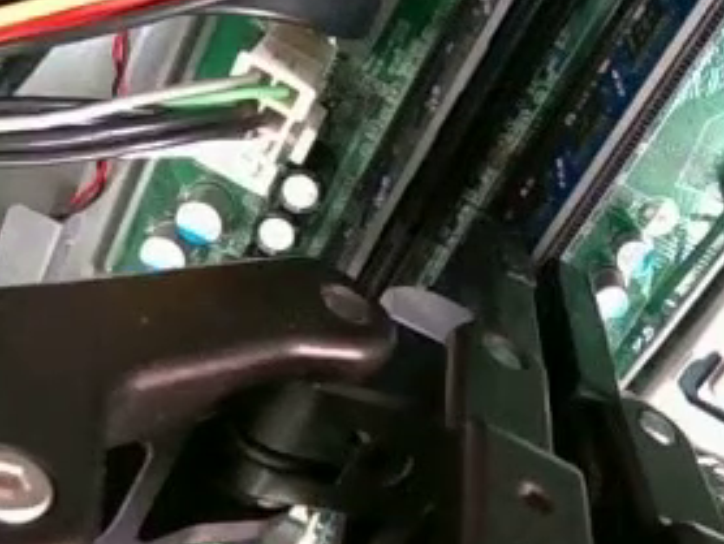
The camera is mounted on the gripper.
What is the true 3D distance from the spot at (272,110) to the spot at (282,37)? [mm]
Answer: The 3D distance between the spot at (272,110) and the spot at (282,37) comes to 11 mm.
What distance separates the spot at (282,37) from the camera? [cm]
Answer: The range from the camera to the spot at (282,37) is 15.4 cm.
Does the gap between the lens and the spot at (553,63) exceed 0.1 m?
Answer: Yes.
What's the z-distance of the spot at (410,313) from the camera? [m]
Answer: The range from the camera to the spot at (410,313) is 0.131 m.
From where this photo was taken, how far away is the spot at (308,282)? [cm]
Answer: Relative to the camera, the spot at (308,282) sits at a depth of 11.9 cm.
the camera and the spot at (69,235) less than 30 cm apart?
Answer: Yes.
